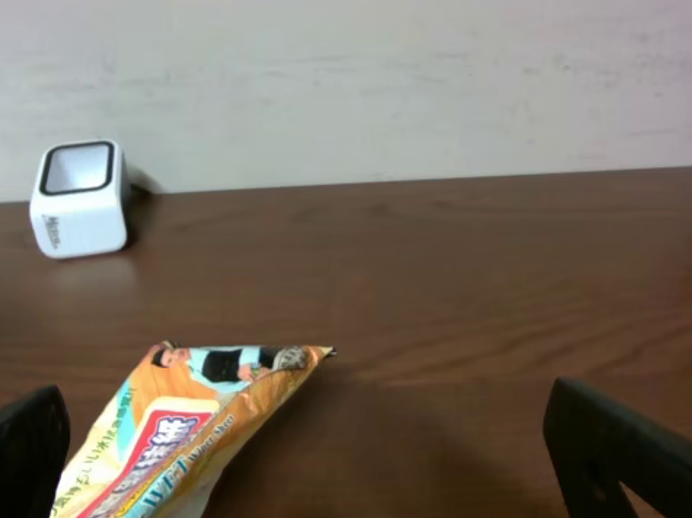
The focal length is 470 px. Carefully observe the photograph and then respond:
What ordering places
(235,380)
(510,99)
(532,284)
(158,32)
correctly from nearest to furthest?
(235,380)
(532,284)
(158,32)
(510,99)

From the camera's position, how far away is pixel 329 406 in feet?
0.985

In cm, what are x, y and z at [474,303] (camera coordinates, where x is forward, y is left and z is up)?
(39.2, -10.2, -3.6)

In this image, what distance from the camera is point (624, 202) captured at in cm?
54.8

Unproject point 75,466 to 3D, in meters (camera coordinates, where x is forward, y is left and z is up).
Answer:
(0.228, 0.138, -0.106)

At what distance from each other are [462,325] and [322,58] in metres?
0.337

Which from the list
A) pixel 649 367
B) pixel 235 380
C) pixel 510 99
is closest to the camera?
pixel 235 380

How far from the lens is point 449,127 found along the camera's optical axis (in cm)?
58.4

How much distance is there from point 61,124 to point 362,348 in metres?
0.456

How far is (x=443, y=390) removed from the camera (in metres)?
0.312

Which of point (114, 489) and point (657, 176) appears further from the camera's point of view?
point (657, 176)

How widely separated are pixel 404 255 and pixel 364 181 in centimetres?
18.3

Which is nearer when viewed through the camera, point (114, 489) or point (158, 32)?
point (114, 489)

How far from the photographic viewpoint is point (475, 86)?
0.563m

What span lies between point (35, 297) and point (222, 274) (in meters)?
0.171

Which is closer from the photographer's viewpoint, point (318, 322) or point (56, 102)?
point (318, 322)

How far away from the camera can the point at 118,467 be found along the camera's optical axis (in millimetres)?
224

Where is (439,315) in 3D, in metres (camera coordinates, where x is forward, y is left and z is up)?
(0.379, -0.072, -0.044)

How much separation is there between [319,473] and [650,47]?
1.929 ft

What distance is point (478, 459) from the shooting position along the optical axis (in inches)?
10.60

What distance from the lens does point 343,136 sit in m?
0.576

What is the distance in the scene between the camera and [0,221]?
536 millimetres

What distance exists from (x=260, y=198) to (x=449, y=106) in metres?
0.250
